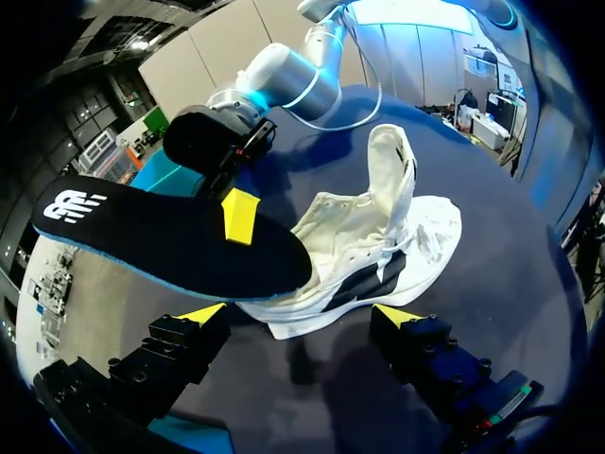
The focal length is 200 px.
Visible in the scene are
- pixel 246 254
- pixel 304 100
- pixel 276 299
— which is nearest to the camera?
pixel 246 254

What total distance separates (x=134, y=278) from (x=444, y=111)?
313.9 centimetres

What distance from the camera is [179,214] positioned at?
0.390 ft

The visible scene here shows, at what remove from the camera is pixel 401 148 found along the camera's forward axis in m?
0.119

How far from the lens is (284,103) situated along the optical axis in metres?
0.304

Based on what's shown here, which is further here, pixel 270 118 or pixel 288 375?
pixel 270 118

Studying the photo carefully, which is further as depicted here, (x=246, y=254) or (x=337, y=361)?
(x=337, y=361)

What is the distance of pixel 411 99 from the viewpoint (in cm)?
175.7

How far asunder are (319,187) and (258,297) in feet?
0.925

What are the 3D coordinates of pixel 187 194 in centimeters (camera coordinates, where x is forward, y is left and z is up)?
(35.7, 23.1, 7.6)

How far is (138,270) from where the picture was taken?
0.078m

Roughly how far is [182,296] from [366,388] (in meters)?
0.326

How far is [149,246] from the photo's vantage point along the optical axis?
3.62 inches

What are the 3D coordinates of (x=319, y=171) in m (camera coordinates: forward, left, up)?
(0.399, -0.038, 0.124)

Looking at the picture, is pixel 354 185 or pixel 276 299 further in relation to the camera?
pixel 354 185

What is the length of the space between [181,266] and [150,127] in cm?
794.1

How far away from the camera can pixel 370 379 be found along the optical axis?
16.4 centimetres

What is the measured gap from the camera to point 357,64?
1437 mm

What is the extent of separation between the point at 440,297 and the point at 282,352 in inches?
8.11

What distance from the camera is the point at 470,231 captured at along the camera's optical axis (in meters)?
0.221

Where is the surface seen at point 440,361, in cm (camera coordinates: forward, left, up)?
(4.5, -4.9, -4.5)

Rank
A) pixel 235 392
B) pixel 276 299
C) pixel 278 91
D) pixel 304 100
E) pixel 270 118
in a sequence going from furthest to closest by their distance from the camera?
pixel 270 118 → pixel 304 100 → pixel 278 91 → pixel 235 392 → pixel 276 299

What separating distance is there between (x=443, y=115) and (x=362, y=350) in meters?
2.773
